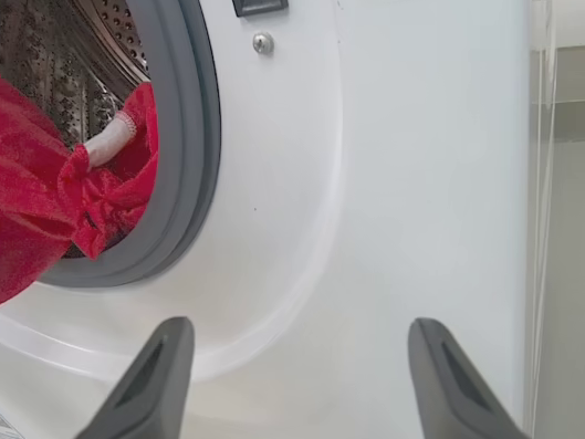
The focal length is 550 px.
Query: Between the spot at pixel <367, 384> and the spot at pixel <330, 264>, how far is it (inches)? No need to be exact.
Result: Approximately 3 in.
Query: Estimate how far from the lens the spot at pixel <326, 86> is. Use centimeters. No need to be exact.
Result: Approximately 21 cm.
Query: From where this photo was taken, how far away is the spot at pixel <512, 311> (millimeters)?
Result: Approximately 219 mm.
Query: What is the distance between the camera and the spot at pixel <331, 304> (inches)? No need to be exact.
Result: Approximately 10 in.
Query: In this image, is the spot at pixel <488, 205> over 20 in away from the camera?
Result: No.
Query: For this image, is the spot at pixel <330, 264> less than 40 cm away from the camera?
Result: Yes.
